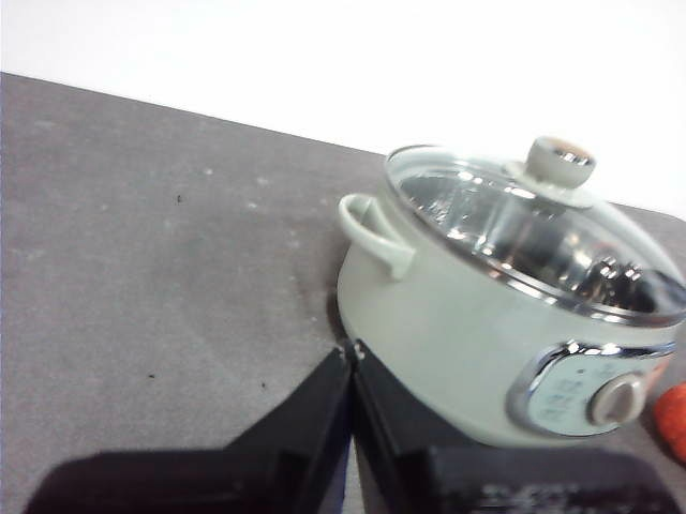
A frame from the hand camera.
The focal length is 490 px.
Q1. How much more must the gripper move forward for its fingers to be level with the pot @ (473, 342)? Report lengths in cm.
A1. 15

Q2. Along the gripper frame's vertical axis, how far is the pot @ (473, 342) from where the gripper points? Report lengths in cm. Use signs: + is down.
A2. 8

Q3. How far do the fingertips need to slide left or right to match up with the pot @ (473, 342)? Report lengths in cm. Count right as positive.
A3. 7

